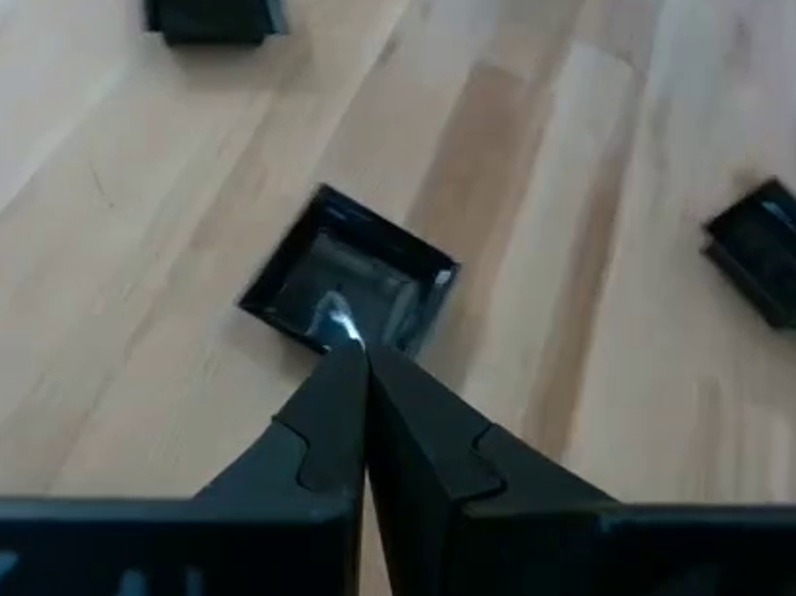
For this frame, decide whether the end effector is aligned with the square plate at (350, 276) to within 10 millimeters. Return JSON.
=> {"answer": false}
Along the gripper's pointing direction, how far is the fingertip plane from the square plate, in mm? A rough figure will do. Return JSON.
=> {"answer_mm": 125}
